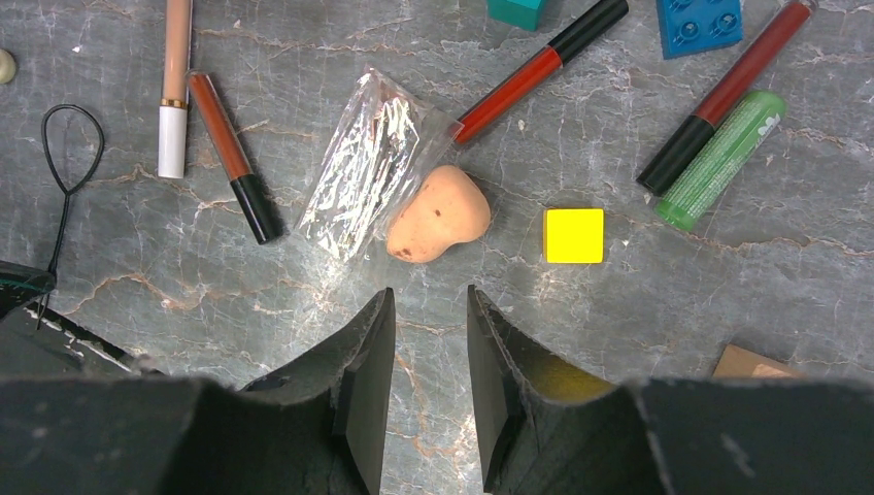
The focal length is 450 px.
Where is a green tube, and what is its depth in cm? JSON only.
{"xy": [753, 119], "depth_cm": 19.6}
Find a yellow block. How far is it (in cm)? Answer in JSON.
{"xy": [572, 226], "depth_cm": 20.5}
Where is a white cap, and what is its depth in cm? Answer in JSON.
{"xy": [171, 116], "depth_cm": 24.7}
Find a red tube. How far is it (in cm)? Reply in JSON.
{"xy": [544, 62], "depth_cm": 21.3}
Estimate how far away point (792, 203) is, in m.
0.212
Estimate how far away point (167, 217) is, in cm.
26.7
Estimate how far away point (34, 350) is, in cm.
29.0
